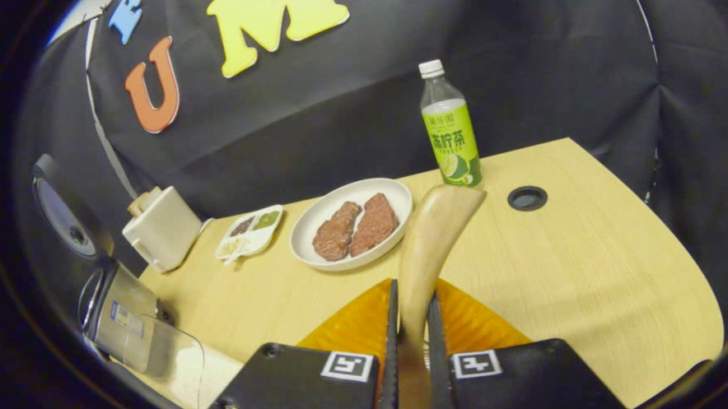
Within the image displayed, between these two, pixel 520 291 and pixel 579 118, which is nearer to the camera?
pixel 520 291

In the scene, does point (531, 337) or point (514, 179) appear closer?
point (531, 337)

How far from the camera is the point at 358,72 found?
0.491 meters

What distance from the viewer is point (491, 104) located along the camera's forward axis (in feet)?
1.583

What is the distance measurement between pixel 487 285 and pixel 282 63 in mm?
618

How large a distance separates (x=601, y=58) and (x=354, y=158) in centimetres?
67.8

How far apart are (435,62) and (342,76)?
28.3 centimetres

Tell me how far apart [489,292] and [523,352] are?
0.186 metres

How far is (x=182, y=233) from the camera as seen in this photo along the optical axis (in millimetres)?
599

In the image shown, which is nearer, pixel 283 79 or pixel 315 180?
pixel 283 79

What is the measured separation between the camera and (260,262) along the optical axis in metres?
0.440

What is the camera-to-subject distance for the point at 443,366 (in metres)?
0.071

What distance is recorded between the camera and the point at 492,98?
47.3 centimetres

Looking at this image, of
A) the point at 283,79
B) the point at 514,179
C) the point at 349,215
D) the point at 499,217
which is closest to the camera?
the point at 499,217

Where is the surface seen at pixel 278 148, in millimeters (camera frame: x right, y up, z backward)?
(-216, 152, -621)

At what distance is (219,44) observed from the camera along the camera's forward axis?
50.1 cm

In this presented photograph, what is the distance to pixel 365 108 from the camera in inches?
20.97

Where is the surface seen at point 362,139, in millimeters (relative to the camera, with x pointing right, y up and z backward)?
(-5, 165, -578)

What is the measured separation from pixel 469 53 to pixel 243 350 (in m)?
0.698

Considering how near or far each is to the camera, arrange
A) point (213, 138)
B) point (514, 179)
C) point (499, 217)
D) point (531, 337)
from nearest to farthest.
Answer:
point (531, 337), point (499, 217), point (514, 179), point (213, 138)

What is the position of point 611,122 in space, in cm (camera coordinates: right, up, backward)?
(62.5, 22.2, -41.6)

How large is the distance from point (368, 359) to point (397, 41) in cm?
56.5

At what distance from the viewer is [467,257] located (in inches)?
10.98
